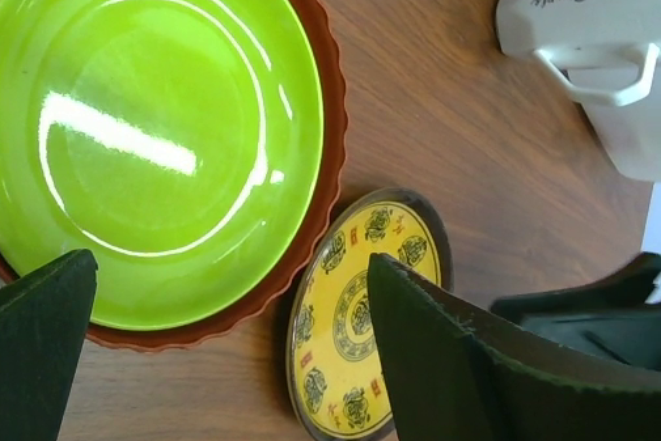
Give the along-axis distance from the fingertip plane to the lime green plate located at [140, 105].
Options: 0.05 m | 0.03 m | 0.07 m
=> 0.07 m
With respect to the gripper, is the lime green plate located at [140, 105] located on the left or on the right?
Options: right | left
=> left
From the wrist camera view, how far is the yellow patterned plate located at [335, 382] from the fingertips?
Options: 0.18 m | 0.09 m
=> 0.18 m
